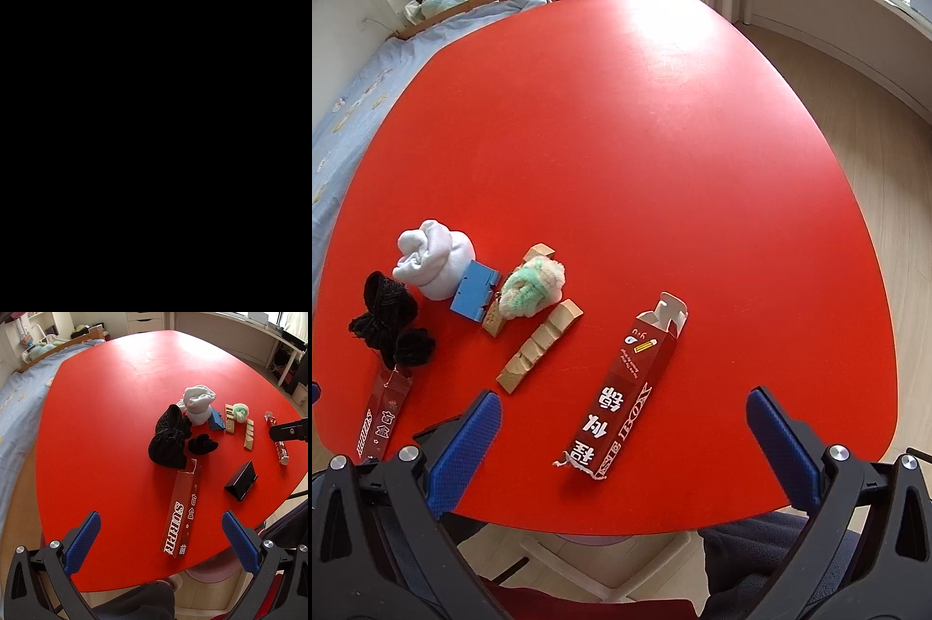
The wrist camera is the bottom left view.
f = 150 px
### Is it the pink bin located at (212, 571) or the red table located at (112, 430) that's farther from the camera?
The pink bin is deeper.

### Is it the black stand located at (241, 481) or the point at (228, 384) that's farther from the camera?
The point at (228, 384) is deeper.

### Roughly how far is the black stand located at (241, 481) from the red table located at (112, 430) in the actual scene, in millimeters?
It comes to 169 mm.

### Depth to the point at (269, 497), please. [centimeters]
Roughly 13.1 cm from the viewpoint.

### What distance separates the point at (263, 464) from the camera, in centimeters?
That's 15.0 cm.

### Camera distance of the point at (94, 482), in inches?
Its depth is about 6.2 in.

